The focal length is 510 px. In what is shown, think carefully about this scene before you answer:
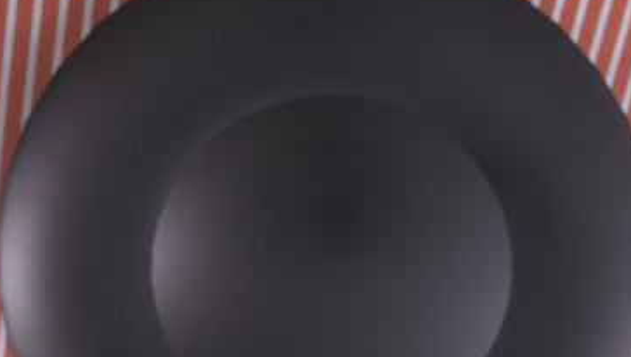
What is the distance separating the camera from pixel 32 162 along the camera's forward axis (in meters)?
0.190

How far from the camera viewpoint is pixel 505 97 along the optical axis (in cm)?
18.3

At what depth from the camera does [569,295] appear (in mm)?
192

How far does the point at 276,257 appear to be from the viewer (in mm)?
201

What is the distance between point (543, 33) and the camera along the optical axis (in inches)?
6.94

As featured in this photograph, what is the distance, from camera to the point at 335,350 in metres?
0.205

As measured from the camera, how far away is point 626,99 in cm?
19.2
